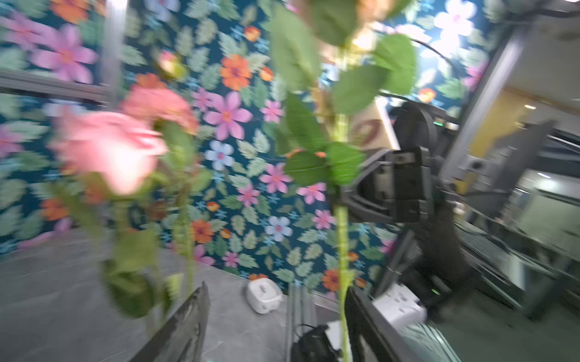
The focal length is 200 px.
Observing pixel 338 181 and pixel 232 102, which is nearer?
pixel 338 181

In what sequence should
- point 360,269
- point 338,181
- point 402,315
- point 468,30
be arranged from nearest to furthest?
point 338,181, point 402,315, point 468,30, point 360,269

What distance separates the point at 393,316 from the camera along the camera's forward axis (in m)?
0.382

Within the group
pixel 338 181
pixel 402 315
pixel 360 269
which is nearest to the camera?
pixel 338 181

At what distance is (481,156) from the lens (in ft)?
1.959

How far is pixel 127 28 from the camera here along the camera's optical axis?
573mm

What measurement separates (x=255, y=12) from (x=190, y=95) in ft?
0.925

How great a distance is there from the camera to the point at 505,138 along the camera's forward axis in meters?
0.530

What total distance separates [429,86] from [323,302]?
2.382 ft

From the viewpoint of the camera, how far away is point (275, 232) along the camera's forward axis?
0.718 m

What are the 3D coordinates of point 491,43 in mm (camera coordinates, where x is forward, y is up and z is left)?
(521, 336, -545)

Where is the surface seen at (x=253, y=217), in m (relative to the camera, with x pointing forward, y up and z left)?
(0.708, -0.114, 0.093)

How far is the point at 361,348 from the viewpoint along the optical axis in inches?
3.13

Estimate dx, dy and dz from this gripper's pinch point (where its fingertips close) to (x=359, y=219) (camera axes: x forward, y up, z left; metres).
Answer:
(0.087, 0.019, -0.071)

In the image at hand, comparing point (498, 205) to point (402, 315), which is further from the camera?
point (498, 205)

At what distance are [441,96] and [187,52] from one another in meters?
0.728

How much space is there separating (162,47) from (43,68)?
0.867ft

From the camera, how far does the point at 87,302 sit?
46.3 cm

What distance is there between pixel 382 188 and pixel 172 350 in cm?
19.2

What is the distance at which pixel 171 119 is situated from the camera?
0.700ft

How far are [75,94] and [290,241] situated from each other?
0.737m

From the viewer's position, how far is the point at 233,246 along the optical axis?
0.744 metres

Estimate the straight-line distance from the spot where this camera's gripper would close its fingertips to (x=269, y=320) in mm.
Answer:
591

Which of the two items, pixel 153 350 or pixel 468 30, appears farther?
pixel 468 30

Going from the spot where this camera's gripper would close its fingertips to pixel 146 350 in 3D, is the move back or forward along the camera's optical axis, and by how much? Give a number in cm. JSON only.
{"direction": "back", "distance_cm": 3.4}

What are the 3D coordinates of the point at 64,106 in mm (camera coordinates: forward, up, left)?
(536, 191, 574)

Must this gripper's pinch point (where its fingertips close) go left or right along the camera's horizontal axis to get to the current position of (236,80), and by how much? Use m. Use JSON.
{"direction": "left", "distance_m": 0.129}
